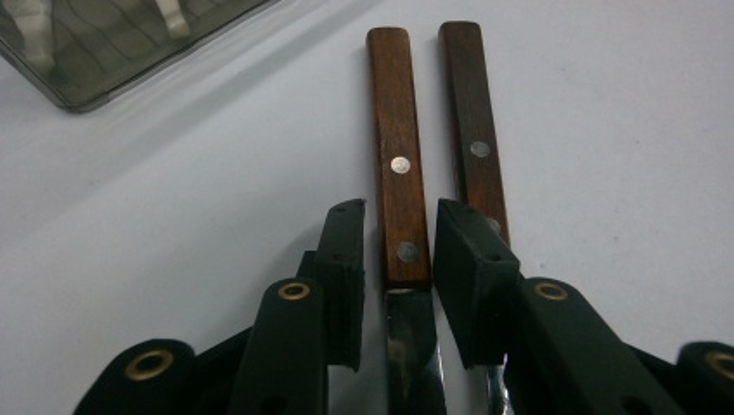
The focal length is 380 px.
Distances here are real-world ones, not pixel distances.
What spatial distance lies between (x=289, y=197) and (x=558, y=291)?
3.22 inches

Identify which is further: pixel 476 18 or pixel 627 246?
pixel 476 18

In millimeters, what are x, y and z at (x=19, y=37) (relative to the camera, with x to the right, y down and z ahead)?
(-125, -62, 135)

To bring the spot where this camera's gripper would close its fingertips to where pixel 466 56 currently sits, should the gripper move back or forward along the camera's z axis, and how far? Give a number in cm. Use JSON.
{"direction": "forward", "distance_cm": 2.5}

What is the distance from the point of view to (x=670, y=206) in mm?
122

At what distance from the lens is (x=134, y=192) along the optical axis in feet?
0.39

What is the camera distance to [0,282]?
10.7cm

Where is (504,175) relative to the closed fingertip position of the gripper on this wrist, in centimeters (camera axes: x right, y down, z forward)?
(3.6, -1.8, 1.2)

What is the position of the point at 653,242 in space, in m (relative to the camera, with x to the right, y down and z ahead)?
(0.090, 0.011, 0.117)

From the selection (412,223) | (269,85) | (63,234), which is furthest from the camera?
(269,85)

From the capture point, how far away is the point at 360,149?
12.9 centimetres

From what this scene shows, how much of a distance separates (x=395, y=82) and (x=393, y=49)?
15 millimetres

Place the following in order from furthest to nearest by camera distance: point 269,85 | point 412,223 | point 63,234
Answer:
1. point 269,85
2. point 63,234
3. point 412,223

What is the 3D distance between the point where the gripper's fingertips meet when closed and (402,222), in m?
0.02

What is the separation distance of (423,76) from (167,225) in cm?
10.4

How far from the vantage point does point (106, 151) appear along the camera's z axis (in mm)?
126

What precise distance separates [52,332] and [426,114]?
0.13 meters

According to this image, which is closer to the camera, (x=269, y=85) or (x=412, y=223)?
(x=412, y=223)

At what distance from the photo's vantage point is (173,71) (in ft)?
0.47

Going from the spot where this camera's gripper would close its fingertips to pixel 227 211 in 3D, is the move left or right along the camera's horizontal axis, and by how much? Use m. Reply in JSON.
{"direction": "left", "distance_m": 0.053}

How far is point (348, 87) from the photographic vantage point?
0.461 ft

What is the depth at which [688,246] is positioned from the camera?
117 mm

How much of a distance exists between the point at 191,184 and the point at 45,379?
6.3 centimetres

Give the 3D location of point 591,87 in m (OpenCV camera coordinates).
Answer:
(0.086, -0.046, 0.144)

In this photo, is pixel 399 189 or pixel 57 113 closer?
pixel 399 189

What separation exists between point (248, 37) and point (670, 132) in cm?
16.4

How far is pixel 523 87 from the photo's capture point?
14.3cm
